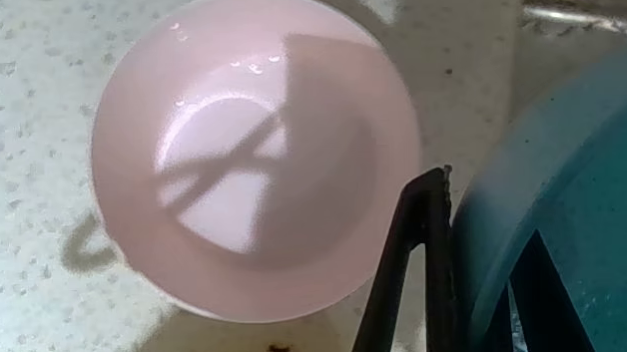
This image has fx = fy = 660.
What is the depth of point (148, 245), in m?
0.246
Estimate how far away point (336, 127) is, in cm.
26.6
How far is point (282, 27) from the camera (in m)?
0.247
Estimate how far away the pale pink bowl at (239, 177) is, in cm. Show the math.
True size ≈ 12.1 cm
Endpoints: (183, 306), (317, 2)
Apparent size = √((317 − 183)² + (306 − 2)²) = 332 px
Distance = focal length × true size / apparent size = 660 × 12.1 / 332 = 24.1 cm
